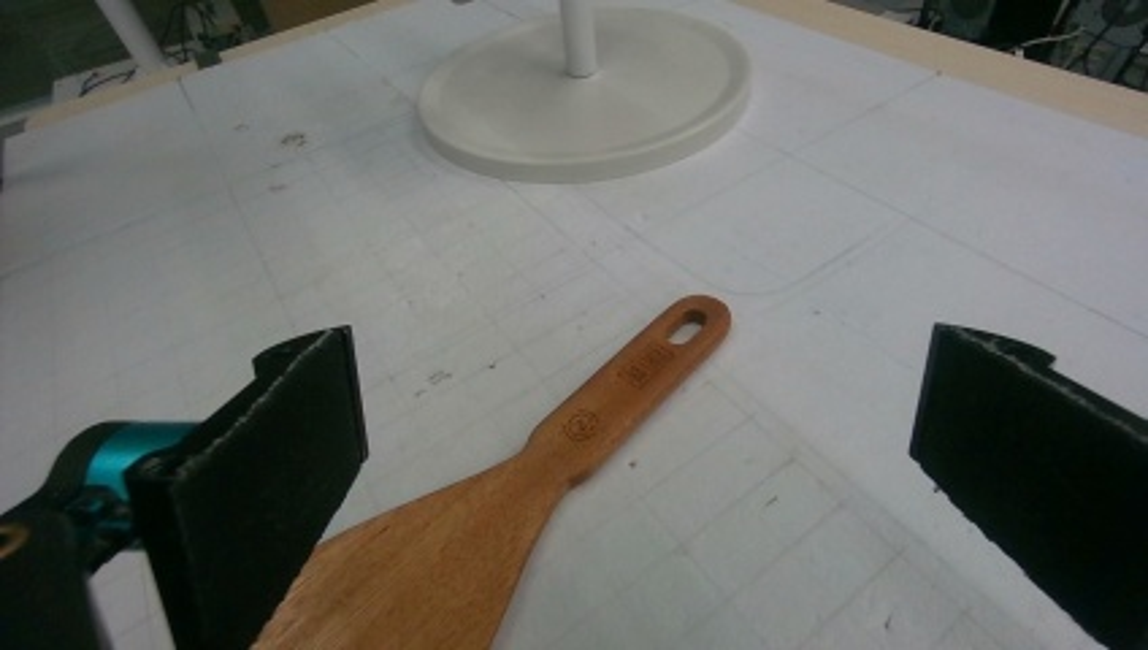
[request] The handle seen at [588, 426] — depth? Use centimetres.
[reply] 19.6 cm
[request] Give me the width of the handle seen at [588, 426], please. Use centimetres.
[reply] 2.3 cm
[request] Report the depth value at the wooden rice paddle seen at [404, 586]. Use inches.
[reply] 6.6 in
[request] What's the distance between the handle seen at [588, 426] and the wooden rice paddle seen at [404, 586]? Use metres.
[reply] 0.073 m
